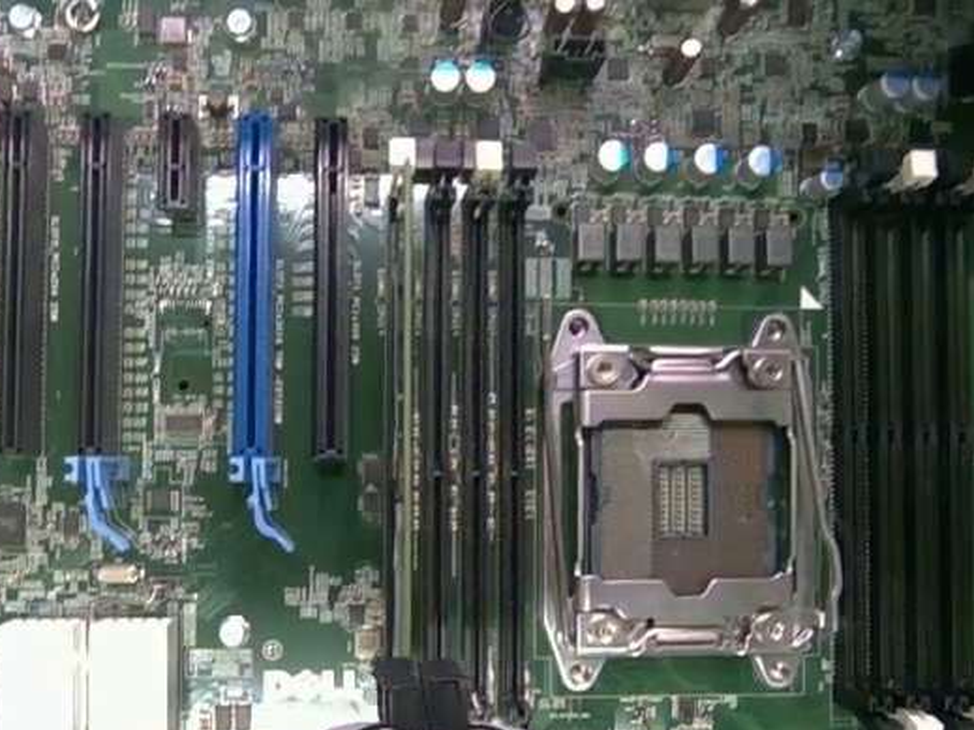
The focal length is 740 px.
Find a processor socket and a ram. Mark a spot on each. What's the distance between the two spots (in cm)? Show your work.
Processor socket: pixel (682, 498), depth ≈ 20.1 cm
Ram: pixel (402, 374), depth ≈ 20.1 cm
Gap across the image ≈ 8.3 cm
Depth gap = 20.1 - 20.1 = 0.0 cm
Distance = √(gap across the image² + depth gap²) = √(8.3² + 0.0²) = 8.3 cm
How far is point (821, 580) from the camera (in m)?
0.201
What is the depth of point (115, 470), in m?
0.194
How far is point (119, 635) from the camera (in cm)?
19.0
